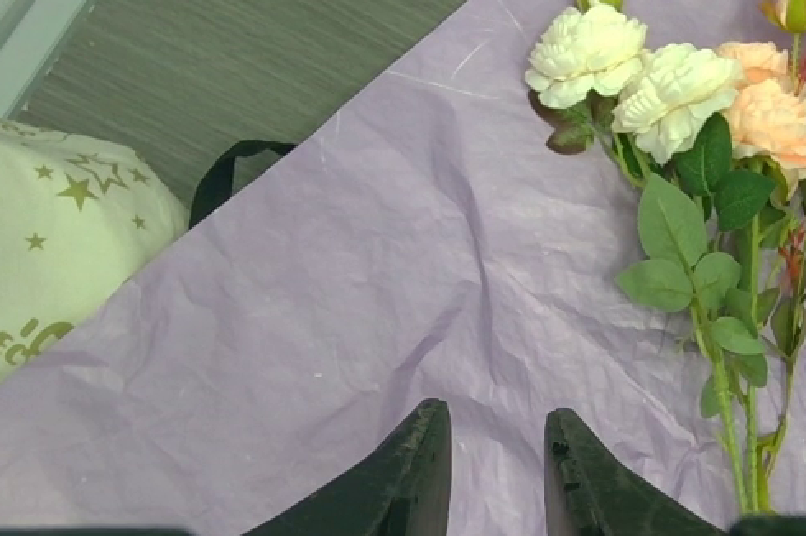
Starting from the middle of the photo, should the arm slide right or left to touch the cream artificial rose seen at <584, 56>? right
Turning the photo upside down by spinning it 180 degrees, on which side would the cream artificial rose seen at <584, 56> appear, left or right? left
